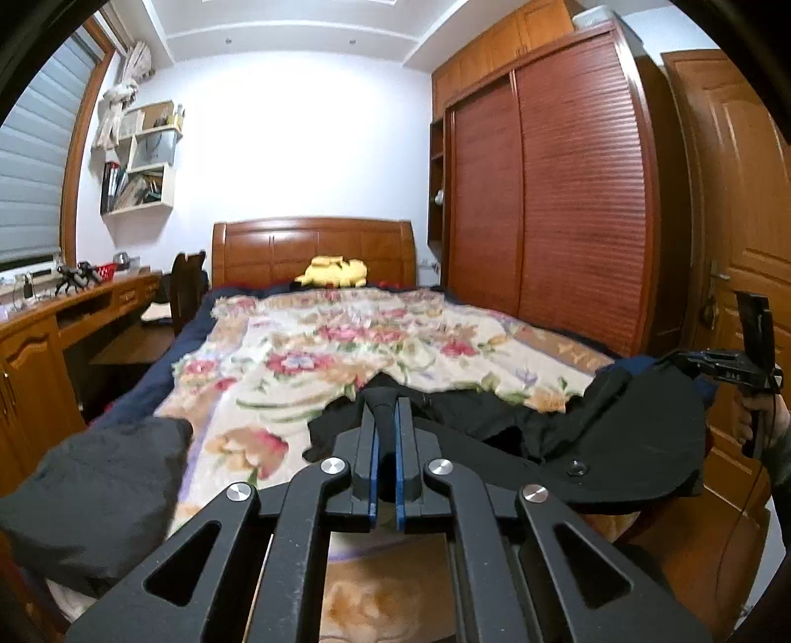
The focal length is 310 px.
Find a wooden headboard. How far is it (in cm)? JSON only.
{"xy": [259, 253], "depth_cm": 182.2}
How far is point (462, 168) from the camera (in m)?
1.667
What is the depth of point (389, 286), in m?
2.013
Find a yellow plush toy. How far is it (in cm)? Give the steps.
Location: (325, 271)
Endpoints: (305, 270), (366, 272)
Size in the image = sqrt((366 - 305)**2 + (272 - 270)**2) = 61 px
Physical size ~ 38.1 cm
Depth = focal length * physical size / size in the image = 310 * 38.1 / 61 = 193.6 cm
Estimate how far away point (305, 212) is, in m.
1.940
